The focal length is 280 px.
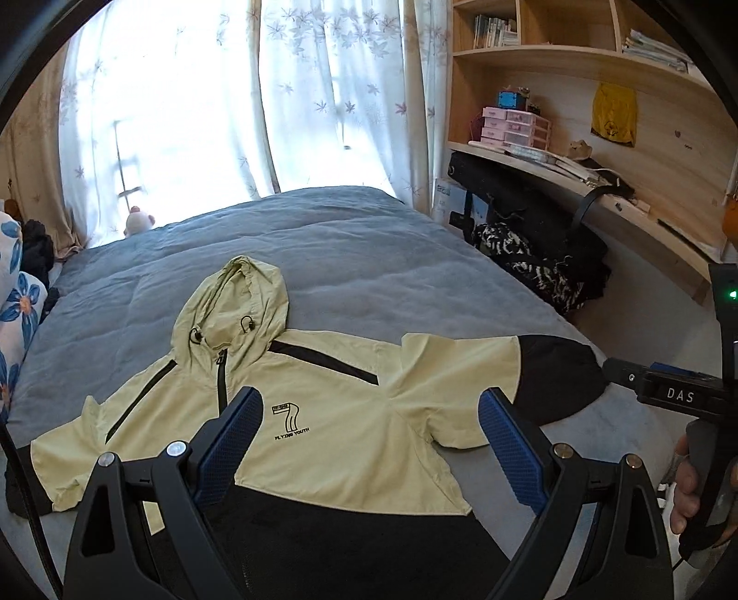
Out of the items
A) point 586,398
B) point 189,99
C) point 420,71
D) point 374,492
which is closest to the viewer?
point 374,492

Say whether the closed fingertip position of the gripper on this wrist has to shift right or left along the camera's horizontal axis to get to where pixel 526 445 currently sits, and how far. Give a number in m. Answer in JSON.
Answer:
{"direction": "right", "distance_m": 0.049}

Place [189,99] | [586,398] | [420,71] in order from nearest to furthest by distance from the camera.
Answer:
[586,398] < [189,99] < [420,71]

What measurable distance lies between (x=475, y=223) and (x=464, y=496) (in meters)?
1.14

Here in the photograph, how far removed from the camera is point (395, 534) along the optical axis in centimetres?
24.7

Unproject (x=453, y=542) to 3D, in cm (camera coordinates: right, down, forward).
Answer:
(9.7, 26.0, 23.1)

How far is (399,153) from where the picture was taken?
1.18 metres

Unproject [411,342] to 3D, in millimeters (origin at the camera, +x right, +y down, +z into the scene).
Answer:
(75, 51, 474)

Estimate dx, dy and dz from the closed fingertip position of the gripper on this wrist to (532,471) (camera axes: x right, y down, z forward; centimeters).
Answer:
(4.8, 1.2, -6.8)

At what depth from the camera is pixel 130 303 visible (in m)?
0.58

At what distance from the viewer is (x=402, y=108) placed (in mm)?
1040

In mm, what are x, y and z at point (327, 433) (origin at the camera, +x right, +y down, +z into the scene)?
(-55, 166, 363)

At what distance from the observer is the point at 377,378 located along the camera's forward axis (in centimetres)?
43.6

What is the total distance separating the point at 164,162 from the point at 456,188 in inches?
55.14

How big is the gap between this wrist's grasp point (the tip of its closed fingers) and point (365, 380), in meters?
0.31

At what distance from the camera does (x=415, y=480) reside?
30.5 cm

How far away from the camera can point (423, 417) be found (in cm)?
36.4

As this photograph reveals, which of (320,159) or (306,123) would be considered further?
(320,159)

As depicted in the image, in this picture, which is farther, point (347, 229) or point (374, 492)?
point (347, 229)

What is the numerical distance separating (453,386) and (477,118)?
1245mm

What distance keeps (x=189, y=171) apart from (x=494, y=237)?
136.6cm

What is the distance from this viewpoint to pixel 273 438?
0.35 meters

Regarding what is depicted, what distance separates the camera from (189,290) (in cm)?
61.8

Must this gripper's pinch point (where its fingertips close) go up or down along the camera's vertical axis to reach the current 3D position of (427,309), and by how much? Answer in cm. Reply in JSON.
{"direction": "up", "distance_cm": 4.0}

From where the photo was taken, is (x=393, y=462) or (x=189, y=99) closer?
(x=393, y=462)

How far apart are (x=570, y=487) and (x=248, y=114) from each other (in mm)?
1343

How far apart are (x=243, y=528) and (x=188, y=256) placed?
77.7 cm
